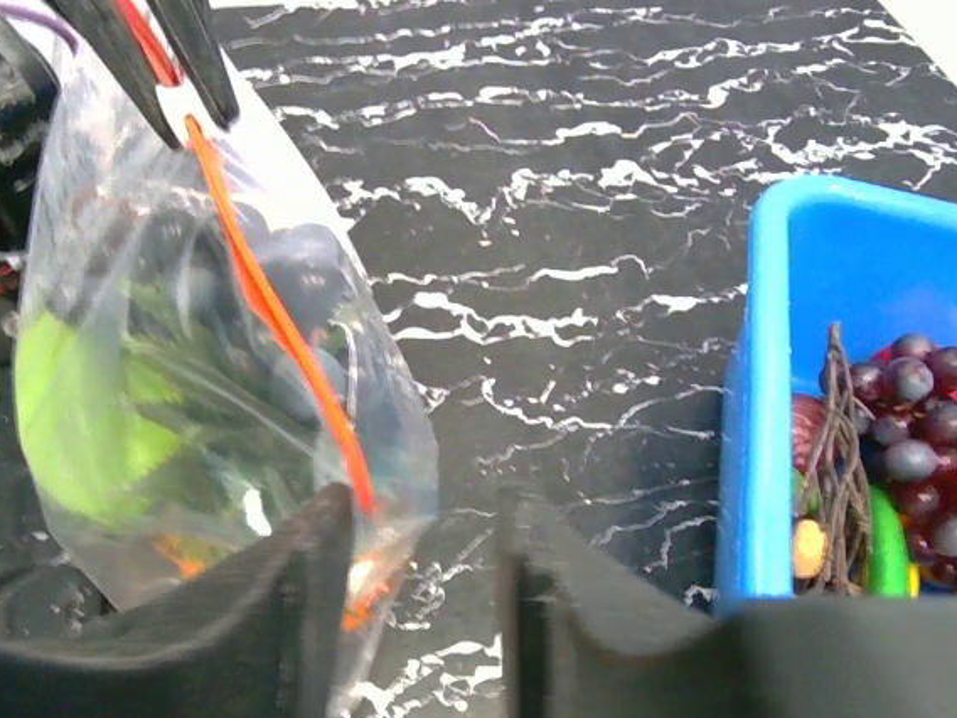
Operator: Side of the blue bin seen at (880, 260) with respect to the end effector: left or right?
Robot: Right, as far as I can tell.
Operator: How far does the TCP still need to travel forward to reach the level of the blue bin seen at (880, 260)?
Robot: That'd be 21.9 cm.
